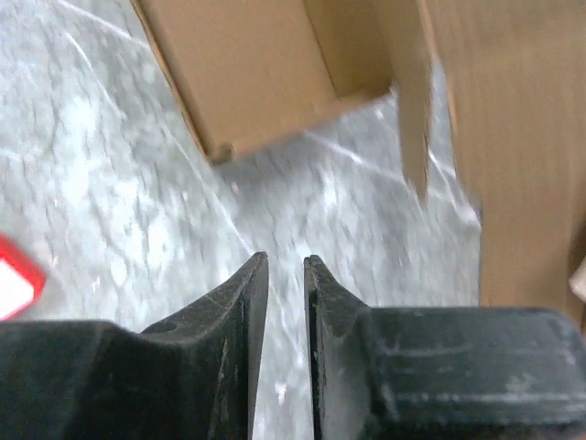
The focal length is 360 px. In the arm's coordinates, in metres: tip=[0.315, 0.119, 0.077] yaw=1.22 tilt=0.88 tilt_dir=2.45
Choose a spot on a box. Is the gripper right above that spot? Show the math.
Box: pixel (259, 71)
Spot straight below the gripper: (251, 238)
Gap right in the image: about 0.004 m
Gap up in the image: about 0.096 m
Image right, in the arm's axes = (cos(yaw), sin(yaw)) = (cos(1.22), sin(1.22)) = (0.344, 0.939)
Image up, in the arm's axes = (-sin(yaw), cos(yaw)) = (-0.939, 0.344)
Move = gap right * image right + gap up * image up = 0.004 * (0.344, 0.939) + 0.096 * (-0.939, 0.344) = (-0.089, 0.037) m
Goal = tip + move = (0.315, 0.119) + (-0.089, 0.037) = (0.226, 0.156) m
Distance to move = sqrt((-0.089)^2 + 0.037^2) = 0.096 m
Lined up (within 0.02 m)? 0.096 >= 0.02, so no
